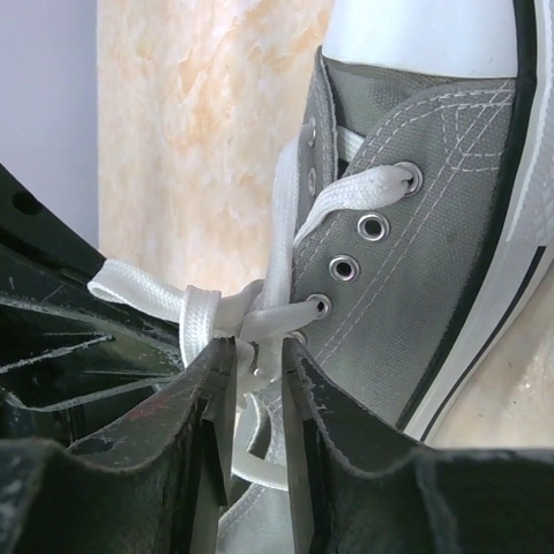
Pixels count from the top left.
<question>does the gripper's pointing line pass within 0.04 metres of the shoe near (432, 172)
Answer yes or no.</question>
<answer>No</answer>
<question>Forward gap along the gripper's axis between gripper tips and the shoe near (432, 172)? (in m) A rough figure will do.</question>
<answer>0.02 metres</answer>
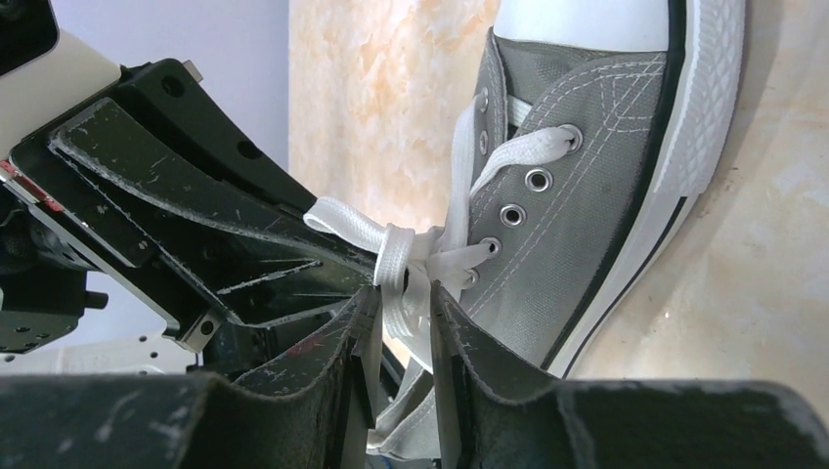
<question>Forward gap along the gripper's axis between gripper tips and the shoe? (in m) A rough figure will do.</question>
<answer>0.03 metres</answer>
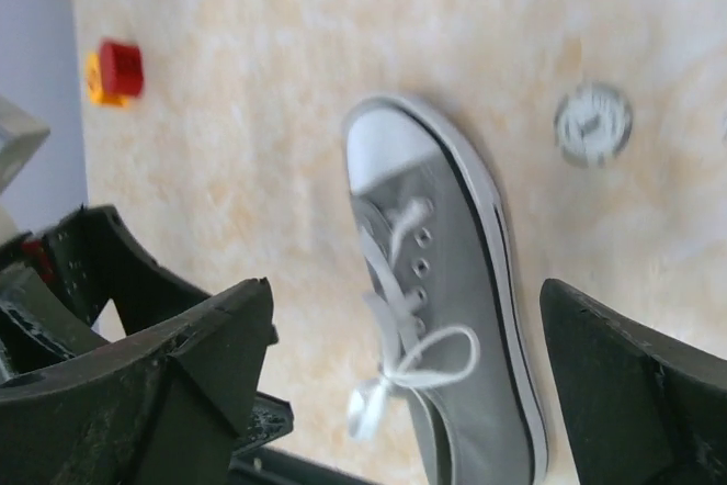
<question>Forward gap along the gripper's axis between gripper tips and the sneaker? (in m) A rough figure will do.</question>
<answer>0.10 metres</answer>
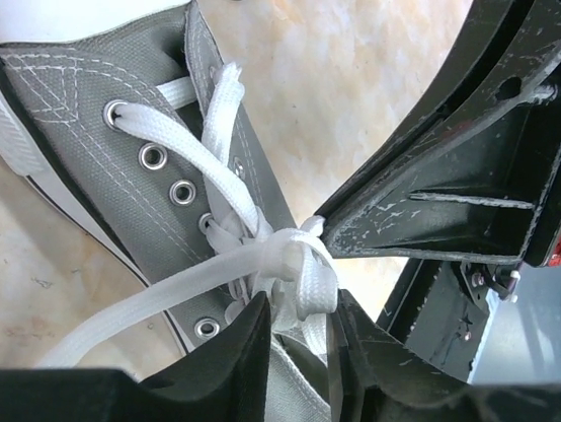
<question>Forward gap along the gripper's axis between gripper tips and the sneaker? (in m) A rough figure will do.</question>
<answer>0.04 metres</answer>
